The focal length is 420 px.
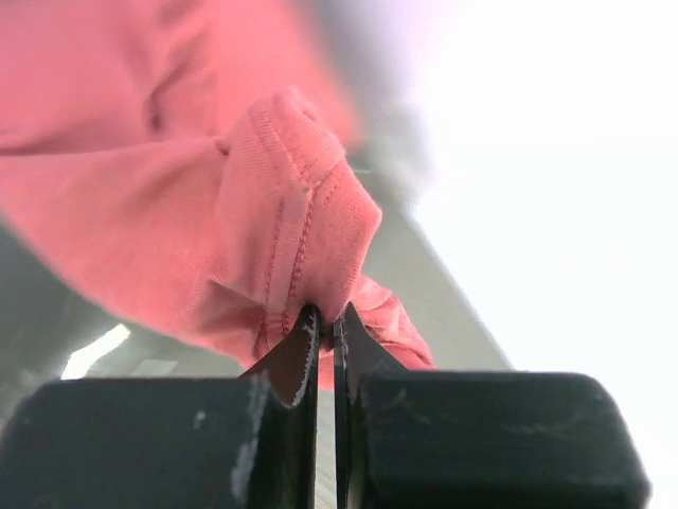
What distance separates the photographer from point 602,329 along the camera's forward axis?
463 millimetres

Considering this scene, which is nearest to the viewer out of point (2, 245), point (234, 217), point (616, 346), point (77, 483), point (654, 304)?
point (77, 483)

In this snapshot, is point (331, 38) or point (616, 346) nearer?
point (331, 38)

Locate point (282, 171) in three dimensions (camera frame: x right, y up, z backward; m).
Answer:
(-0.017, 0.026, -0.126)

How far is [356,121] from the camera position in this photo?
45.2 cm

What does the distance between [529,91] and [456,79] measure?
2.39 inches

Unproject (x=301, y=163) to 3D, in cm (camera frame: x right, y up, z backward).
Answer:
(-1.2, 2.8, -12.5)

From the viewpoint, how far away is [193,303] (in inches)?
6.28

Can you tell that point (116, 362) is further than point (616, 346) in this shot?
No

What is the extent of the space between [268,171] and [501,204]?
343 mm

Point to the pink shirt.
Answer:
(160,212)

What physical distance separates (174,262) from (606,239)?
0.37 meters

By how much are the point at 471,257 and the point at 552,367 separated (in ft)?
0.73

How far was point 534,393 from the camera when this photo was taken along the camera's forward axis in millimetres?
33

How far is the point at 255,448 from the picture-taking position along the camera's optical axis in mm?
33

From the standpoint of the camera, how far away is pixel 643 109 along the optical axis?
275 mm

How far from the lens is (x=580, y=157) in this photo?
1.077 feet

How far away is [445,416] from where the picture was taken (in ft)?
0.11
